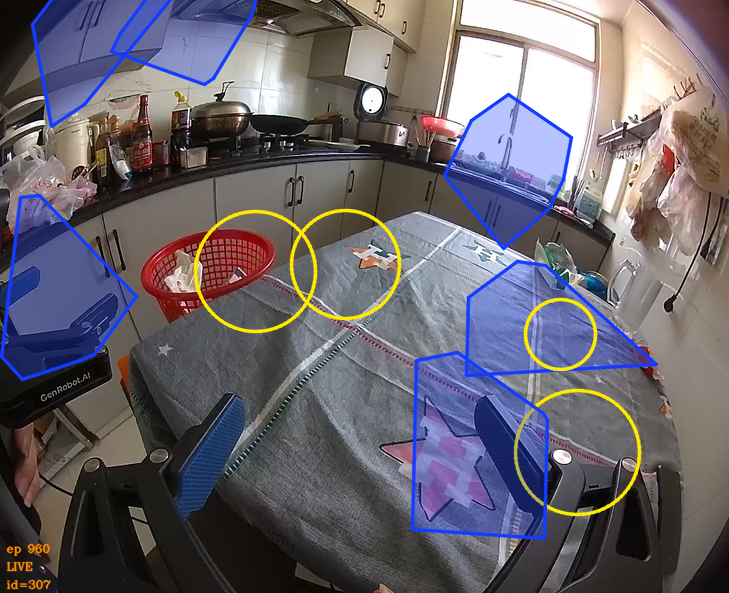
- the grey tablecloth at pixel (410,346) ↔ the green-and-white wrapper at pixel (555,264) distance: 0.466 metres
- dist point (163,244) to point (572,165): 2.346 metres
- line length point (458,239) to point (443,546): 0.583 metres
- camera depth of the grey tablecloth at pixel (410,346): 0.286 metres
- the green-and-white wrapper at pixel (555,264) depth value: 0.505 metres
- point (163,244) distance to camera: 0.691 metres
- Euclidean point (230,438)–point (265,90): 1.750 metres
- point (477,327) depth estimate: 0.333 metres
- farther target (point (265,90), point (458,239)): Point (265,90)
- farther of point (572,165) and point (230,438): Point (572,165)
